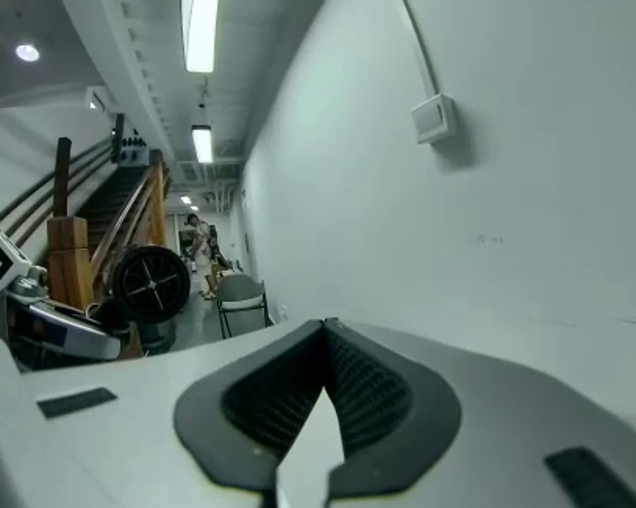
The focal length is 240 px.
sensor-to-pixel (222, 191) distance = 4.177 m.
viewer distance to pixel (508, 96) = 0.290 m.
deeper object, pixel (232, 283) vs pixel (363, 185) = Pixel (232, 283).
